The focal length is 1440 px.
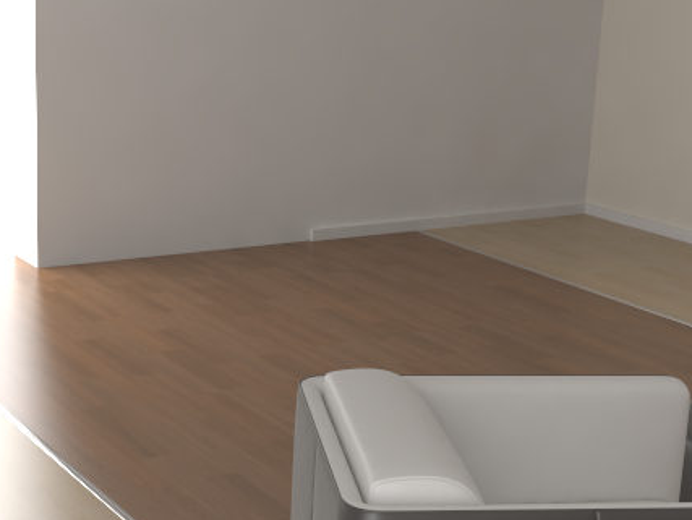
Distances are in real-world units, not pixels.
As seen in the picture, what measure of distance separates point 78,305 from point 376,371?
320cm

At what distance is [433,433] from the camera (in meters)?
2.76

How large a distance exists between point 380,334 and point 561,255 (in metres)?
1.85

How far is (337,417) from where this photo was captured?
2912 millimetres

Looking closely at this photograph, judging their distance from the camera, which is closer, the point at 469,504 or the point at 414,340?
the point at 469,504

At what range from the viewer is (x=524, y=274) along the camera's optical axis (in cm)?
696

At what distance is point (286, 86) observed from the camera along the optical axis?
23.5ft

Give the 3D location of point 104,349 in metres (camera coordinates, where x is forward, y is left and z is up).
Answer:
(5.49, 0.93, -0.34)

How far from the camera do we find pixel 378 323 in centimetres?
601

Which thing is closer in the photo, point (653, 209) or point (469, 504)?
point (469, 504)

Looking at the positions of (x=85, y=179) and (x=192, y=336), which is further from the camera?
(x=85, y=179)

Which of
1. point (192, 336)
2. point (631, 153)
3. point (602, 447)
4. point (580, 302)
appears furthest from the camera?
point (631, 153)

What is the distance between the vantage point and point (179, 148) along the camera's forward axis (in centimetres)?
692

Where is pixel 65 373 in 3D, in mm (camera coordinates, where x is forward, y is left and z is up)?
(5178, 1019, -412)

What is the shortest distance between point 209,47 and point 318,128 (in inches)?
30.0

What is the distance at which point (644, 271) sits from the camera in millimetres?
7132

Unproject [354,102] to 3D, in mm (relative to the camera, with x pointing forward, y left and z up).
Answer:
(7425, -39, 808)

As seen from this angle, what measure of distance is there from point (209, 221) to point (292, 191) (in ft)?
1.60

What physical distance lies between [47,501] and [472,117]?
437 cm

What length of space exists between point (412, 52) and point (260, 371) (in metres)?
2.79

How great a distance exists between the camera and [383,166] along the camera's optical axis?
25.0 feet

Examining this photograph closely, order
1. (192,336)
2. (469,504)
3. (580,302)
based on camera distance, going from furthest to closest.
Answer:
(580,302) → (192,336) → (469,504)

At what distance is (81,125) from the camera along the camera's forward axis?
661 cm
